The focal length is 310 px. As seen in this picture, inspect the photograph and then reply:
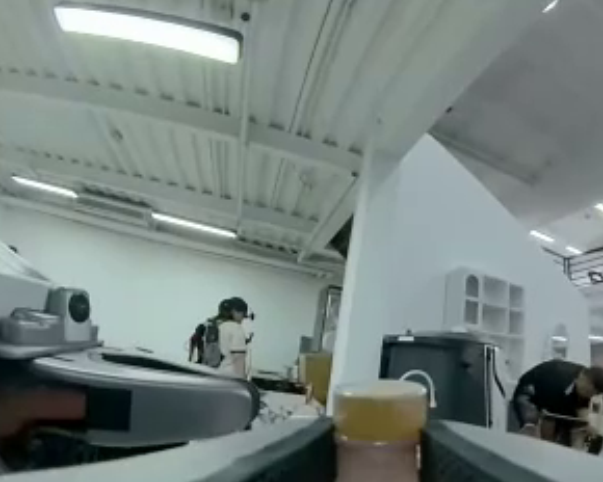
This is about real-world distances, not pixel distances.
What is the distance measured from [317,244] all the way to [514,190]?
608.1 cm

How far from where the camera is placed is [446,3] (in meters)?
1.334

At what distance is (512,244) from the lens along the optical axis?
347.3 cm

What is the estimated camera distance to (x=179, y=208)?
480.0 cm

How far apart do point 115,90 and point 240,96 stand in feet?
3.890

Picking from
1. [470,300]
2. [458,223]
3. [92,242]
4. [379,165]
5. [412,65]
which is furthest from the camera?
[92,242]

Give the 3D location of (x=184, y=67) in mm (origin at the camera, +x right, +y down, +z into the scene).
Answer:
(-919, -1298, 2242)

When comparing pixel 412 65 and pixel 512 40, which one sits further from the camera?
pixel 412 65

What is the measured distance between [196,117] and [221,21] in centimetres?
95.1

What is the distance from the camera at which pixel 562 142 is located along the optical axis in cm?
513.1

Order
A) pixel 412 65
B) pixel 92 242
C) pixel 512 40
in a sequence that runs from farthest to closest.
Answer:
pixel 92 242 > pixel 412 65 > pixel 512 40

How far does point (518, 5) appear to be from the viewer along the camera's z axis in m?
0.995

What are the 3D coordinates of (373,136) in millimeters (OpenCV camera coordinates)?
(544, -839, 2380)

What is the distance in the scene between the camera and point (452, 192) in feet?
11.355

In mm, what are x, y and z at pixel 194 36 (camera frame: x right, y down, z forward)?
(-612, -1095, 1563)

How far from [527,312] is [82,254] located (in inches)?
263.95

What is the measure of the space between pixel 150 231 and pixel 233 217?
1.832 m

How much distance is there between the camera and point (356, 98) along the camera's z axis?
7.171ft

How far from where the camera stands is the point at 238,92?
7.879 feet

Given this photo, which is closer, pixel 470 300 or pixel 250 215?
pixel 470 300

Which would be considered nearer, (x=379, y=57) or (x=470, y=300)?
(x=379, y=57)

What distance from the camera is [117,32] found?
1583 mm

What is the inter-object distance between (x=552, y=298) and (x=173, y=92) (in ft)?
16.270
